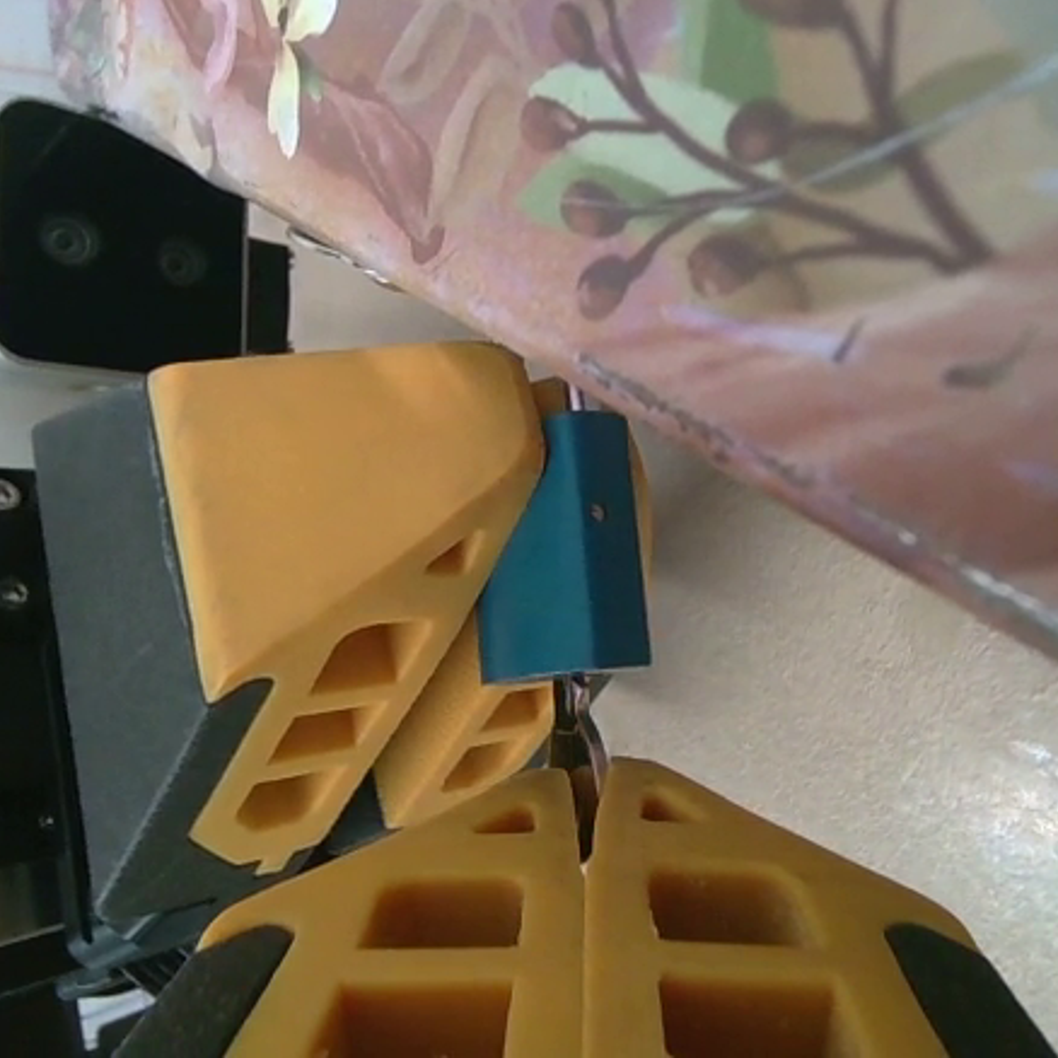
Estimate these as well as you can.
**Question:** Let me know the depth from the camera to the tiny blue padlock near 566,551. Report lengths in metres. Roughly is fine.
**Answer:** 0.09 metres

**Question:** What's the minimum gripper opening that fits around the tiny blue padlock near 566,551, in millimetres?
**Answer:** 14 millimetres

